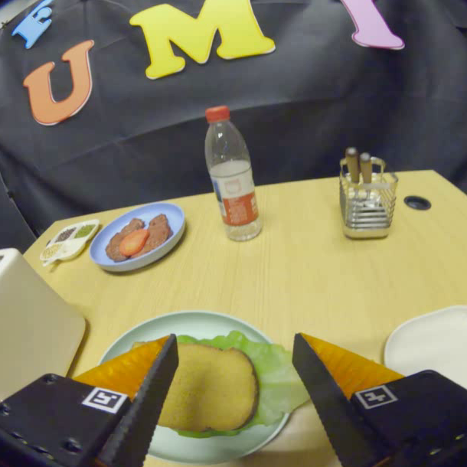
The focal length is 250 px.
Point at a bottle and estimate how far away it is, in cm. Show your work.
Location: (232, 176)
Edge pixels: (210, 178), (252, 169)
Size in the image = sqrt((252 - 210)**2 + (178 - 169)**2) = 43 px
True size ~ 6.2 cm
Depth = focal length * true size / size in the image = 250 * 6.2 / 43 = 36.0 cm
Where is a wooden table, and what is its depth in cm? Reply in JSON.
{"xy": [321, 272], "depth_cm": 31.4}
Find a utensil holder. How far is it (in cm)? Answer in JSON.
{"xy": [368, 207], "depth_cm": 32.8}
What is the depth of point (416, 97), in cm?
46.8
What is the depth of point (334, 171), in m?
0.666
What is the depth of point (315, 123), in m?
0.584
